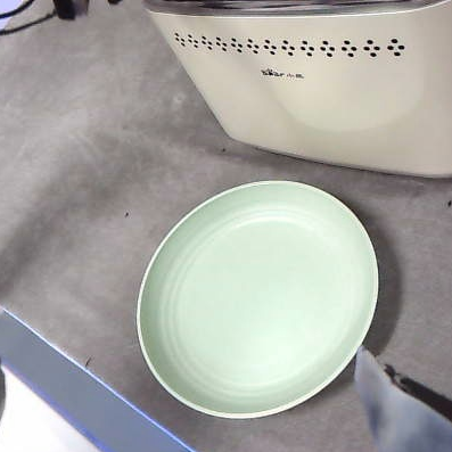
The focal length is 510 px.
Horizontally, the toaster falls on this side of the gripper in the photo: right
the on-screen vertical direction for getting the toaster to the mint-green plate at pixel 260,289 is down
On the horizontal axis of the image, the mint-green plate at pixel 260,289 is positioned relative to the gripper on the right.
